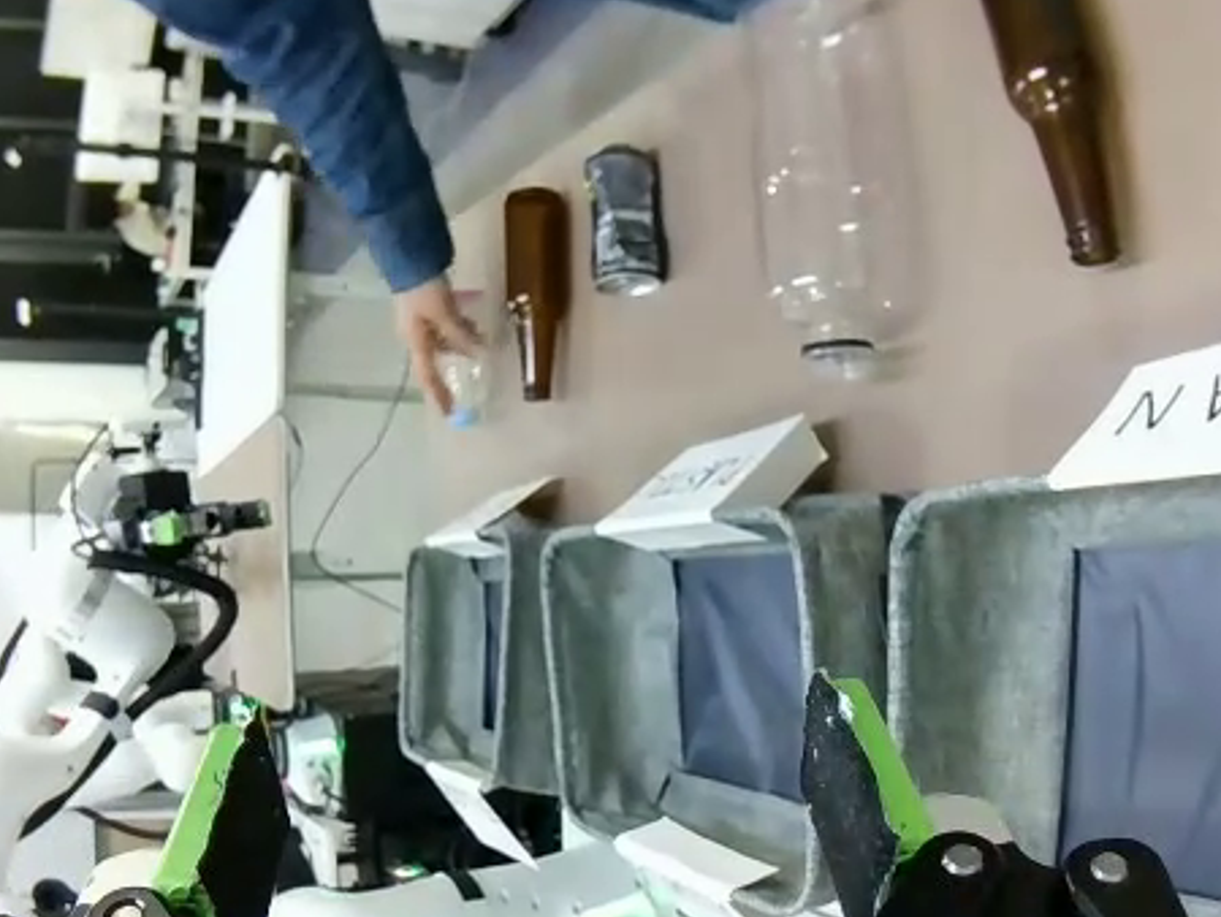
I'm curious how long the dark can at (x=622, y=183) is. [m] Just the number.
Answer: 0.119
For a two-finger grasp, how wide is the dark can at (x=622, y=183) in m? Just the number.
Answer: 0.053
